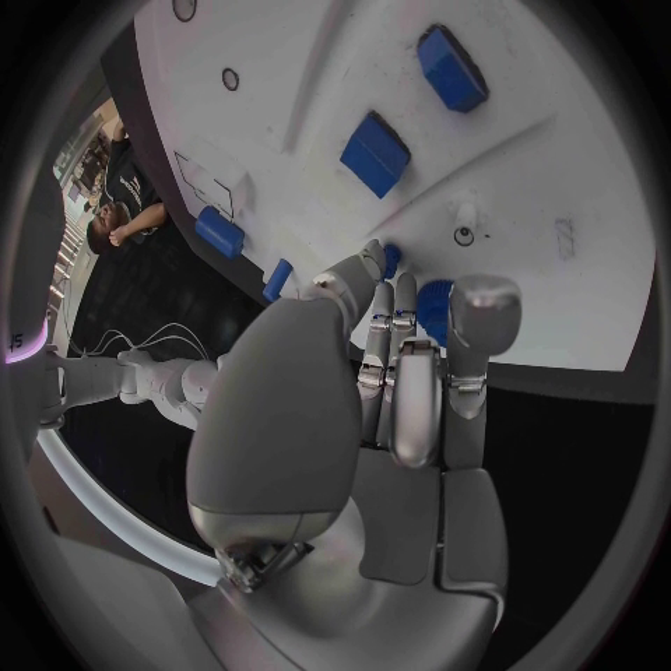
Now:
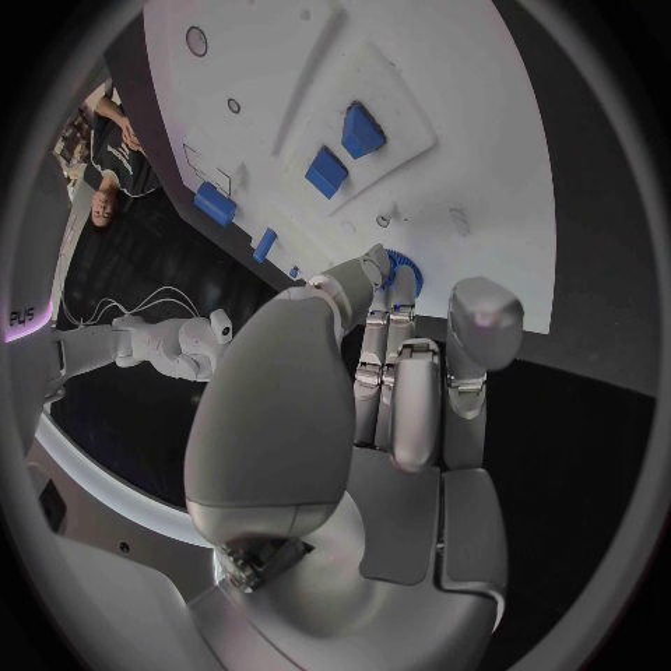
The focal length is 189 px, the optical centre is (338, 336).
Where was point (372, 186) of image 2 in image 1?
[442, 184]
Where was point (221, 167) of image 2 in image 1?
[219, 177]
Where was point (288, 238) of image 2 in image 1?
[306, 270]
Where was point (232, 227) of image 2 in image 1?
[241, 259]
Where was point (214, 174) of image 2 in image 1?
[213, 189]
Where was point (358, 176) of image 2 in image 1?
[427, 163]
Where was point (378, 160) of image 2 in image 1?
[466, 131]
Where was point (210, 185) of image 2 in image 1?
[213, 208]
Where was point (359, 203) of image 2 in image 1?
[417, 213]
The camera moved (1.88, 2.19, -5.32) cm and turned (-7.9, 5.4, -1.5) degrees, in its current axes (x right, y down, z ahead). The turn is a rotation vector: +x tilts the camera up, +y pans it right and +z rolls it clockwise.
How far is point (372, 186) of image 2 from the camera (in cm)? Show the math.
Same point in image 1: (442, 184)
Lens distortion: too large to triangulate
Estimated depth ≈ 11.7 cm
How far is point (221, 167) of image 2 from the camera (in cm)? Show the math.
Same point in image 1: (219, 177)
Lens distortion: too large to triangulate
Estimated depth ≈ 13.7 cm
